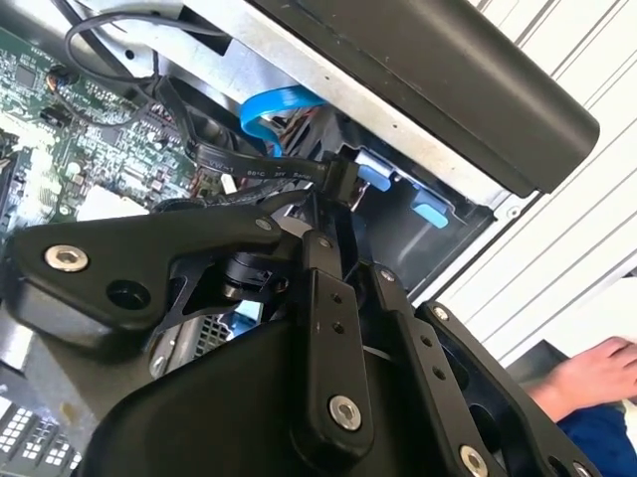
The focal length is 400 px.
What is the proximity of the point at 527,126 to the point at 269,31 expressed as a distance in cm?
9.4

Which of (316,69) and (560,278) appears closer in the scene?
(316,69)

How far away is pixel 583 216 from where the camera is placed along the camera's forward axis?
13.83 inches

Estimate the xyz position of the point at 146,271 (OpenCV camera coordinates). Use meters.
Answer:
(-0.032, 0.007, 0.074)

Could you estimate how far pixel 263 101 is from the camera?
5.51 inches

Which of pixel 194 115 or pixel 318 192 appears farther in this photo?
pixel 194 115

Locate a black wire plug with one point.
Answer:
(340, 172)

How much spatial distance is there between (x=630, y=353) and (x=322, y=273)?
2.215 ft

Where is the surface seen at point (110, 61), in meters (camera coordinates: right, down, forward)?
(-0.137, -0.117, 0.260)

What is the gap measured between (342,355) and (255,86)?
0.510 feet

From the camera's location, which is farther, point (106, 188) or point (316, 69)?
point (106, 188)

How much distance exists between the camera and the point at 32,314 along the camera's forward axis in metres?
0.06

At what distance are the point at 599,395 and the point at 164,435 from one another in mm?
716

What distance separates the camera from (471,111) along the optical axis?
13.4 cm

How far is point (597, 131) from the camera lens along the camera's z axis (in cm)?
14.4

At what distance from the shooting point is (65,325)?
0.06 m

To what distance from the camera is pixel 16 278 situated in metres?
0.06

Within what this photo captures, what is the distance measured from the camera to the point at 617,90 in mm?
295
